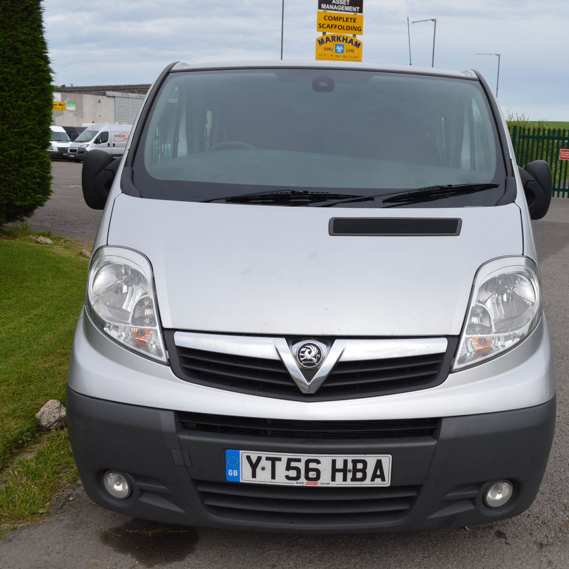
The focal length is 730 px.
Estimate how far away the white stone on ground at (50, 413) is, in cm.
389.8
